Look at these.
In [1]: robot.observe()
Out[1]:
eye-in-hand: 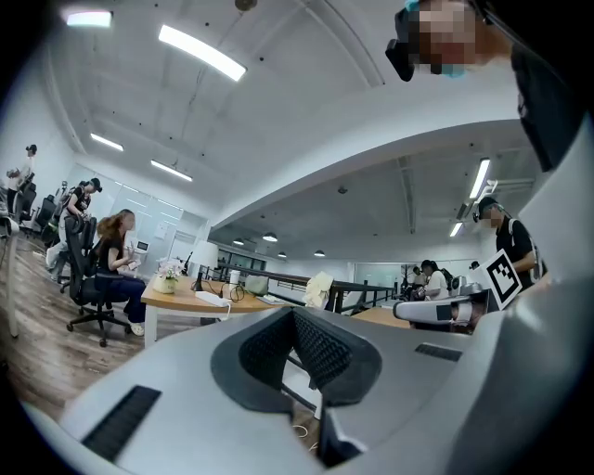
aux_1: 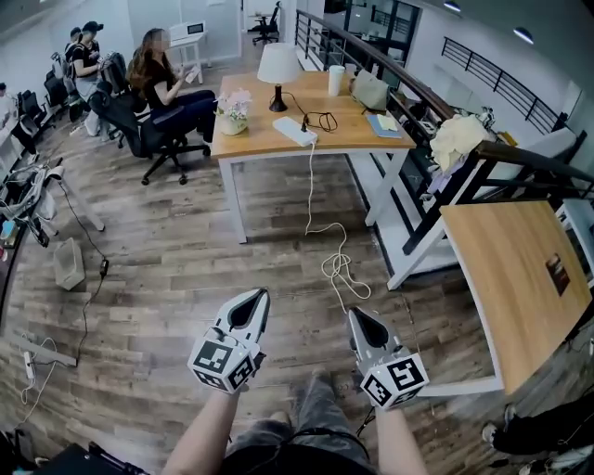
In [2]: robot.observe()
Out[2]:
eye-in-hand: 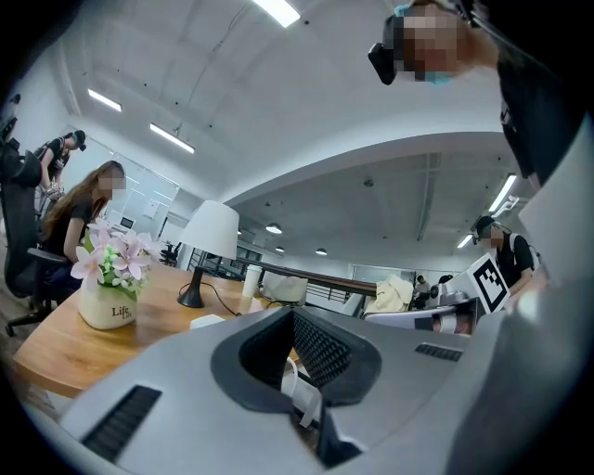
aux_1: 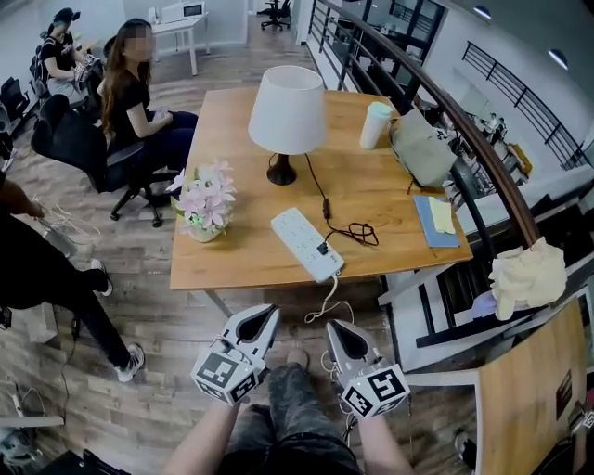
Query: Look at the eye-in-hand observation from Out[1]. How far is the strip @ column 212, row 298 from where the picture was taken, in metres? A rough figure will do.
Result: Approx. 0.7 m
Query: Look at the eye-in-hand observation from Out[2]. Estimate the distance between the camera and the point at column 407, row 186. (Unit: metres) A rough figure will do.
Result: Approx. 2.5 m
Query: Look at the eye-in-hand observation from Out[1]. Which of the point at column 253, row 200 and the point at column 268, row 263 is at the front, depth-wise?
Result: The point at column 253, row 200
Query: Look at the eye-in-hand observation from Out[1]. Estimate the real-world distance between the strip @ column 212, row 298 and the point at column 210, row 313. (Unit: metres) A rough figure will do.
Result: Approx. 0.1 m
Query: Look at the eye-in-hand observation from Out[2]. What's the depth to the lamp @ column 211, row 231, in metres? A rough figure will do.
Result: Approx. 0.4 m
